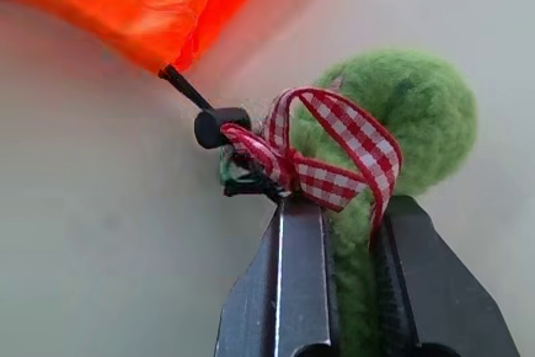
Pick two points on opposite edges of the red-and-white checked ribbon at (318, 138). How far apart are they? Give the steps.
Physical span ≈ 1.9 cm
Edges: (292, 191), (340, 95)
Apparent span = sqrt((340 - 292)^2 + (191 - 95)^2) = 107 px
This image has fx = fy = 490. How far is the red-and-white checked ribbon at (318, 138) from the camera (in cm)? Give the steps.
Depth = focal length * physical span / apparent span = 490 * 1.9 / 107 = 8.7 cm
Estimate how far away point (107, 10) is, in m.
0.128
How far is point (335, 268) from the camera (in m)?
0.074
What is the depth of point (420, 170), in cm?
8.7
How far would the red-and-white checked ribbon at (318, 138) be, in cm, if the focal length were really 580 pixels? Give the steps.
Depth = focal length * physical span / apparent span = 580 * 1.9 / 107 = 10.3 cm
